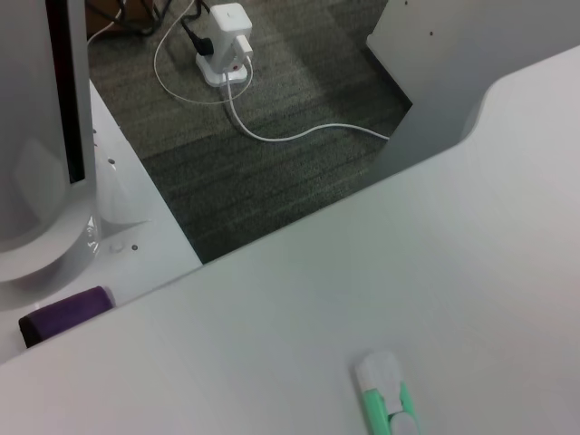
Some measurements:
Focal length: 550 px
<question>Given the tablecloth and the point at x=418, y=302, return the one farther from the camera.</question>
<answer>No tablecloth in view, so I can't say.</answer>
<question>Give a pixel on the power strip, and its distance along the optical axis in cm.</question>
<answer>x=225, y=41, 113 cm</answer>
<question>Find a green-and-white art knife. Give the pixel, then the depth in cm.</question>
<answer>x=388, y=402, 20 cm</answer>
